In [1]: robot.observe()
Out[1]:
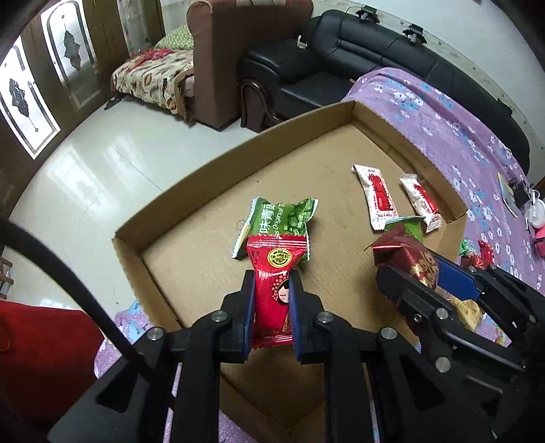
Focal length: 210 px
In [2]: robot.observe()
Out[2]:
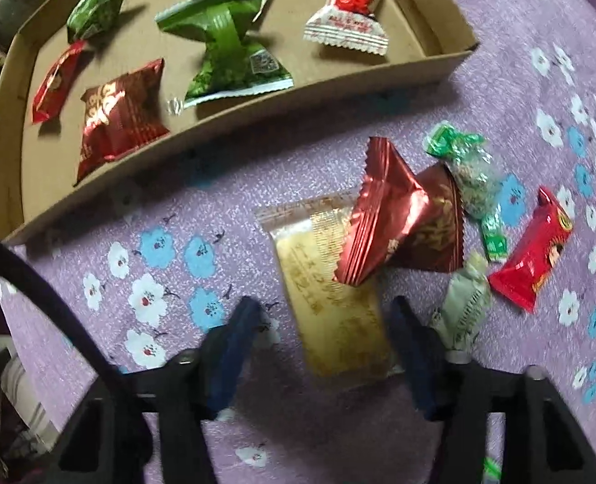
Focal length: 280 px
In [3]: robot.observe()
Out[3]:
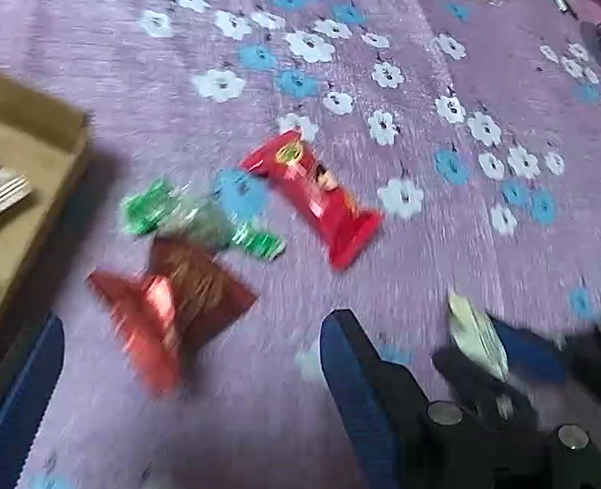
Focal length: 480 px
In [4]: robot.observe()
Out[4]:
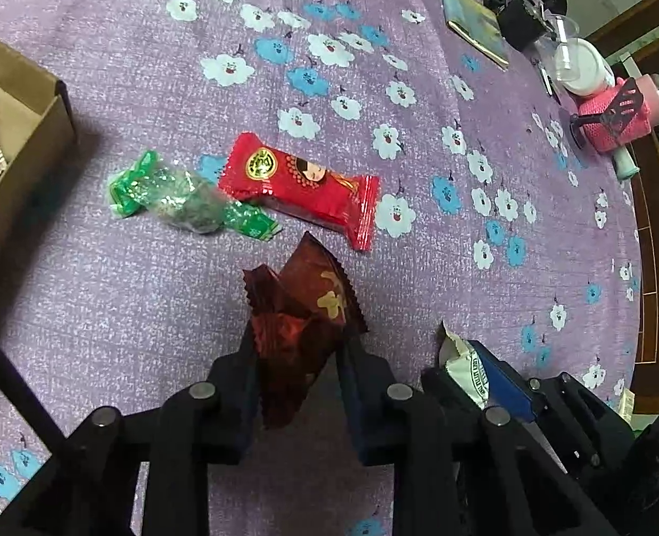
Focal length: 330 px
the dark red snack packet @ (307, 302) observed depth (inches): 4.4
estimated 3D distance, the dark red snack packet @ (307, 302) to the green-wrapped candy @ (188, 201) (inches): 2.2
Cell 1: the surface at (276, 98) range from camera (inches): 39.4
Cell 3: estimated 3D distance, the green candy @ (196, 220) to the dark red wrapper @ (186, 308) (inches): 1.7
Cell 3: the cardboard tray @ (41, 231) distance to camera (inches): 6.3
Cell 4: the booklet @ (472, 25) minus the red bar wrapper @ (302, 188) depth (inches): 4.3
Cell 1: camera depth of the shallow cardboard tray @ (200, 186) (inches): 6.2
